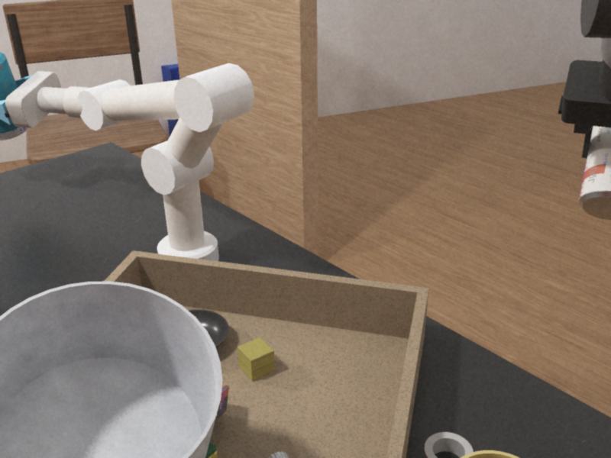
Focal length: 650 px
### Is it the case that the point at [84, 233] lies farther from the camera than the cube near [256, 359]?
yes

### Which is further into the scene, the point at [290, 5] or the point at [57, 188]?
point at [290, 5]

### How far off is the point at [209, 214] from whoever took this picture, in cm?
114.5

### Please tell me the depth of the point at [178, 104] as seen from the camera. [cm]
81.9

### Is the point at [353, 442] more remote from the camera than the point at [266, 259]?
no

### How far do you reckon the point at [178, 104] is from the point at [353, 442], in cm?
45.3

